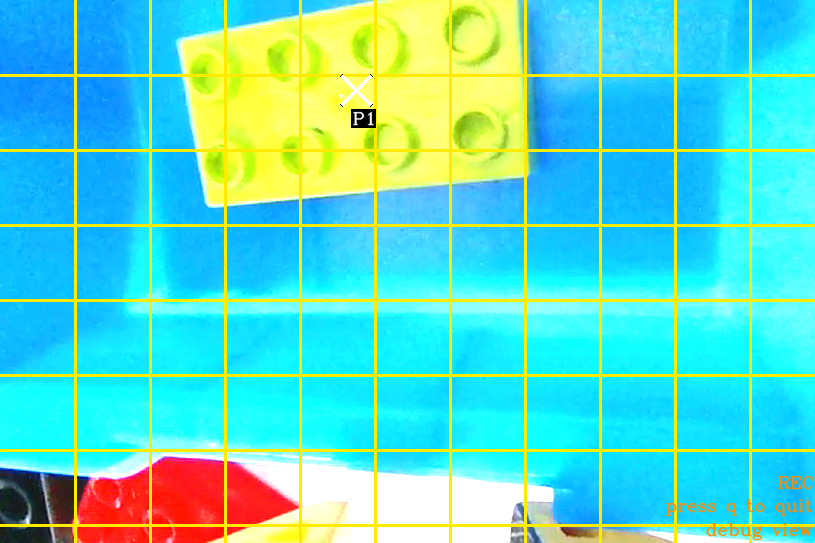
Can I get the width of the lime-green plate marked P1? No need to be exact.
3 centimetres.

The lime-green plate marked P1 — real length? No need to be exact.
6 centimetres.

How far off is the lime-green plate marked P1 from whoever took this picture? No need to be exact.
11 centimetres.

